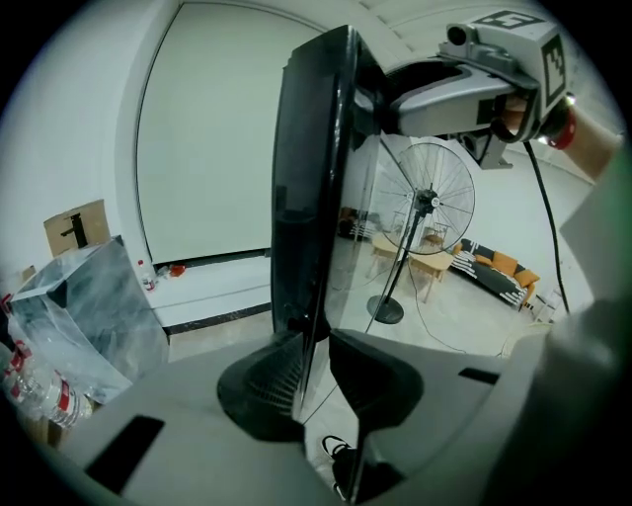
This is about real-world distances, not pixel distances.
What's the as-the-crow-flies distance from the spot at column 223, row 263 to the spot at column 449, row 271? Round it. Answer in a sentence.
The estimated distance from the spot at column 449, row 271 to the spot at column 223, row 263 is 373 cm.

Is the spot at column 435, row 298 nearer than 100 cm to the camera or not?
No.

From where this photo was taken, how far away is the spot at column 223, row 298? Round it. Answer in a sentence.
Measured from the camera, the spot at column 223, row 298 is 96 cm away.

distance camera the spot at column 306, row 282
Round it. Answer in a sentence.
From the viewpoint of this photo, the spot at column 306, row 282 is 9 cm away.

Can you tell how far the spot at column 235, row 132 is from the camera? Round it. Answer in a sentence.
The z-distance from the camera to the spot at column 235, row 132 is 73 cm.

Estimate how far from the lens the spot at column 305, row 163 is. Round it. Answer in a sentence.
In this image, the depth of the spot at column 305, row 163 is roughly 7 cm.

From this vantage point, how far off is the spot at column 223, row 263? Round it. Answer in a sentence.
The camera sees the spot at column 223, row 263 at a depth of 111 cm.

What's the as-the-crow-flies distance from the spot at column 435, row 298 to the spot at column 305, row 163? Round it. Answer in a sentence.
The 3D distance between the spot at column 435, row 298 and the spot at column 305, row 163 comes to 230 cm.

